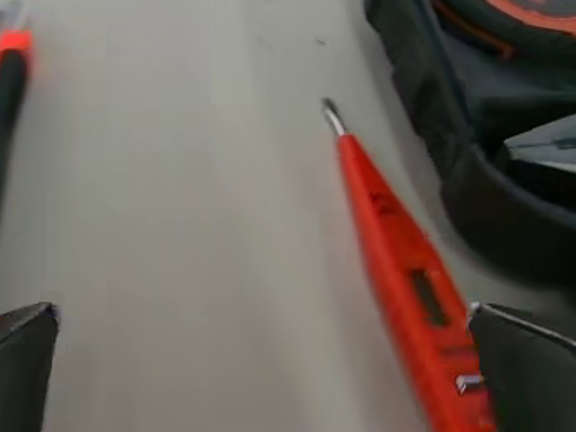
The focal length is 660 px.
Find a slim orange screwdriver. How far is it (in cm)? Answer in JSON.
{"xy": [424, 314], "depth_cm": 15.8}
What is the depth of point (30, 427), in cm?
8.9
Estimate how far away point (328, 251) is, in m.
0.177
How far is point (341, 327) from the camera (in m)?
0.163
